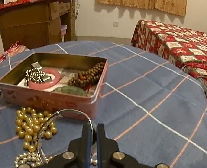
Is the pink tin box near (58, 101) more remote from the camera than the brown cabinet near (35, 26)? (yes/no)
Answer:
no
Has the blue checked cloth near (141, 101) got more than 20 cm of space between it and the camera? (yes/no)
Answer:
yes
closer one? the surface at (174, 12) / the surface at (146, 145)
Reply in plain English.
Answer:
In the depth comparison of the surface at (174, 12) and the surface at (146, 145), the closer one is the surface at (146, 145).
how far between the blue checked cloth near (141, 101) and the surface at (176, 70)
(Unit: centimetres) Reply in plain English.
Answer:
The vector from the blue checked cloth near (141, 101) to the surface at (176, 70) has a length of 18.1 cm.
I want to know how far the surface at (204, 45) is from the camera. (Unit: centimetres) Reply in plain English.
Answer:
The range from the camera to the surface at (204, 45) is 78.3 cm.
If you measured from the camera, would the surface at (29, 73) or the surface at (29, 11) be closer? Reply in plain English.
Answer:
In the comparison between the surface at (29, 73) and the surface at (29, 11), the closer to the camera is the surface at (29, 73).
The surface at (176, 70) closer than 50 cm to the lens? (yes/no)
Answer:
yes
